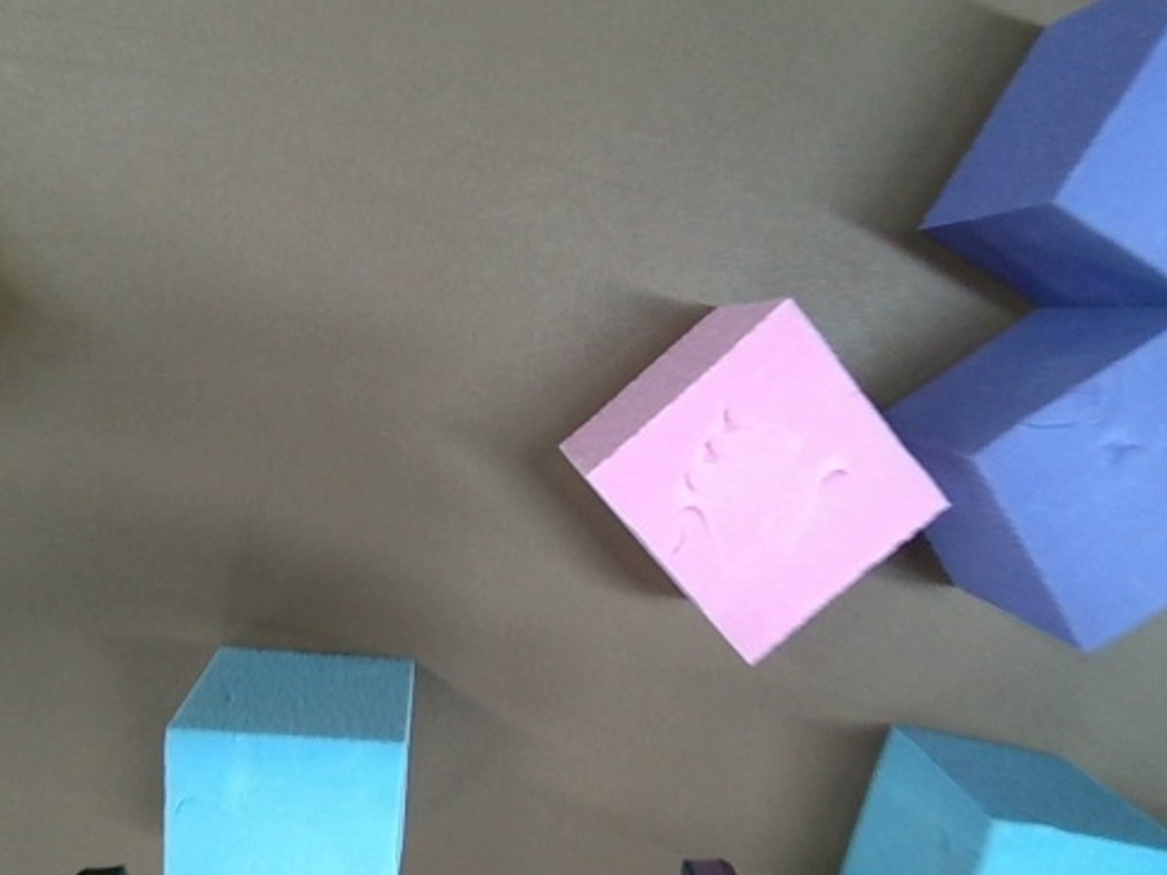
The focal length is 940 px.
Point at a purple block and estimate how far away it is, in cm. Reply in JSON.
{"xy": [1093, 194], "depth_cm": 20.3}
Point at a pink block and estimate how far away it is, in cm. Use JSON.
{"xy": [743, 454], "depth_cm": 21.0}
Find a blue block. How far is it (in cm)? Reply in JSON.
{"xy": [288, 743], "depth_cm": 22.5}
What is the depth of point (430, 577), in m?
0.274
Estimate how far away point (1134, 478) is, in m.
0.214
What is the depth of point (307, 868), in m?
0.230
